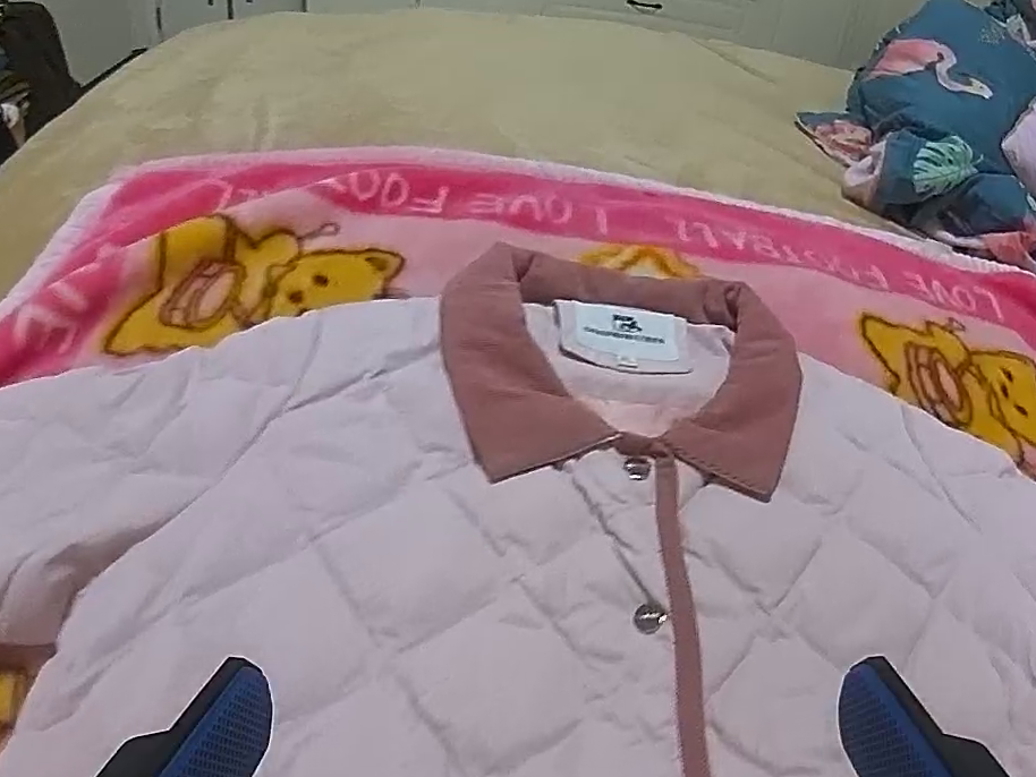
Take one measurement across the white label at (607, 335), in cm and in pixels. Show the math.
Physical span ~ 8.5 cm
Endpoints: (561, 328), (687, 349)
Span in pixels = sqrt((687 - 561)**2 + (349 - 328)**2) = 128 px
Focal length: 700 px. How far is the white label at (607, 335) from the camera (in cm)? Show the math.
Distance = focal length * physical span / span in pixels = 700 * 8.5 / 128 = 46.5 cm
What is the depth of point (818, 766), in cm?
27.0
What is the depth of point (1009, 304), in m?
0.643
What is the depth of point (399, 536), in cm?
32.7
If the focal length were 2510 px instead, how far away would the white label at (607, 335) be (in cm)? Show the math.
Distance = focal length * physical span / span in pixels = 2510 * 8.5 / 128 = 166.7 cm
